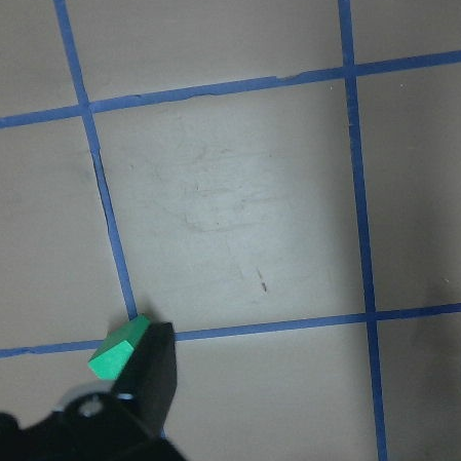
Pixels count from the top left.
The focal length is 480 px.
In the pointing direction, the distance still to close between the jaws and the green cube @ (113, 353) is 254 mm.
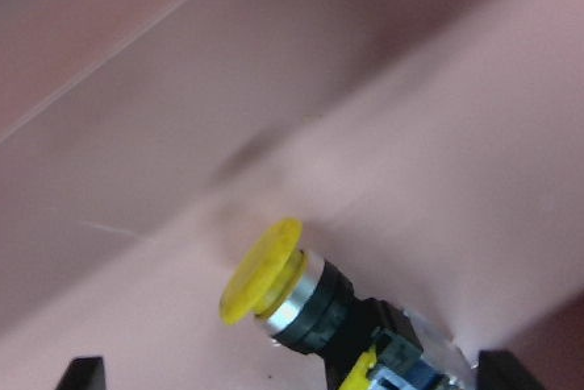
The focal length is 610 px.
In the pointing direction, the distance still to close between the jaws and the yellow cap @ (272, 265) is 18 mm.
